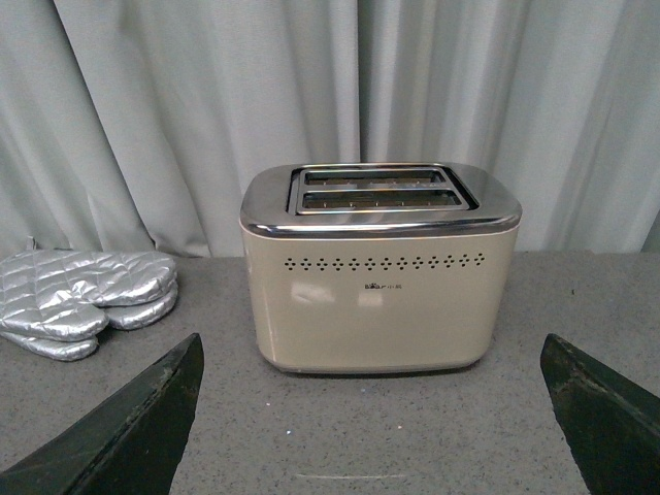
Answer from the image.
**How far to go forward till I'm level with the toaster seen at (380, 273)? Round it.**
In the pointing direction, the distance still to close between the jaws and the toaster seen at (380, 273) is 22 cm.

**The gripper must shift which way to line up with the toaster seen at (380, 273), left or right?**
Relative to the end effector, the toaster seen at (380, 273) falls on the right.

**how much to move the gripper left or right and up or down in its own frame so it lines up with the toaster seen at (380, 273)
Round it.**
The sideways and vertical offset from the gripper's axis to the toaster seen at (380, 273) is 3 cm to the right and 12 cm down.

